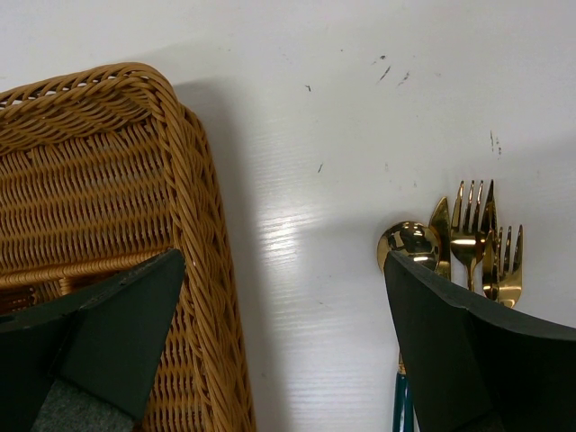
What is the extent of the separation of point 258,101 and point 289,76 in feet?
0.095

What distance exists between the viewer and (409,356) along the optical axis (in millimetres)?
116

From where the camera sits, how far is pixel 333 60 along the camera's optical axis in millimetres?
255

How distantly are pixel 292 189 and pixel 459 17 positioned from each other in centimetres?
16.3

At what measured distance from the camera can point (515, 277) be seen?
22.3 cm

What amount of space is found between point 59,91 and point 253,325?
0.214 meters

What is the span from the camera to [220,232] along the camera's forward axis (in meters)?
0.257

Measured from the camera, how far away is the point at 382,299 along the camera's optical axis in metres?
0.246

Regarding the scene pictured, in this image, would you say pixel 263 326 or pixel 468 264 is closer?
pixel 468 264

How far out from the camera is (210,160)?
0.876 feet

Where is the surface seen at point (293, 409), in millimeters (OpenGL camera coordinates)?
(-2, -145, -259)

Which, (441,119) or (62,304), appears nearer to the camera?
(62,304)

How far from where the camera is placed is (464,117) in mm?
236

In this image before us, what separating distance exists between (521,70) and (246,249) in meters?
0.225

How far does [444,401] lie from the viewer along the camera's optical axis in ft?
0.292

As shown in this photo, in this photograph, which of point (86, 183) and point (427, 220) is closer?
point (427, 220)

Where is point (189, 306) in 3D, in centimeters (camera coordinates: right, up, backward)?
(-6.4, -5.6, -21.2)

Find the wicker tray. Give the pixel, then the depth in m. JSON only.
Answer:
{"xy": [193, 208], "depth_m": 0.214}
